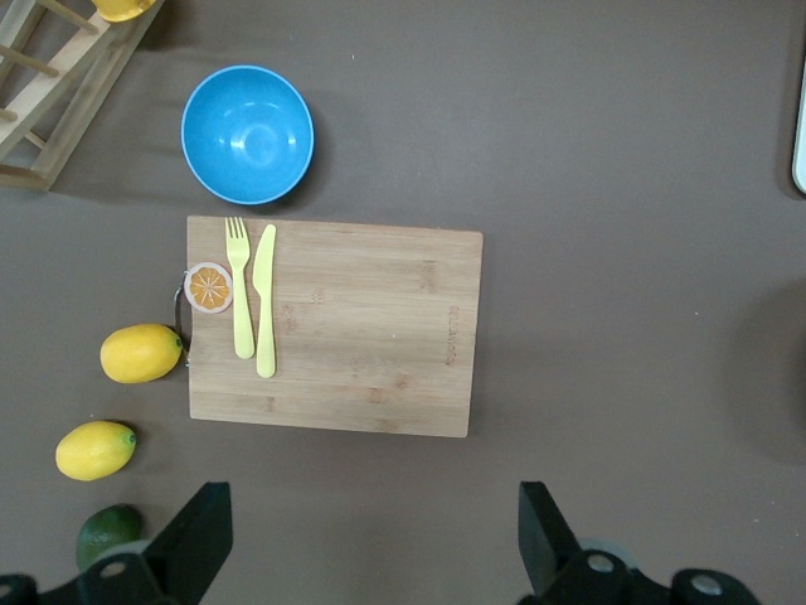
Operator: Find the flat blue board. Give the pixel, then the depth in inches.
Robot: Flat blue board not visible.
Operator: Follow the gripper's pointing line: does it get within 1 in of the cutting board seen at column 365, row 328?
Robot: No.
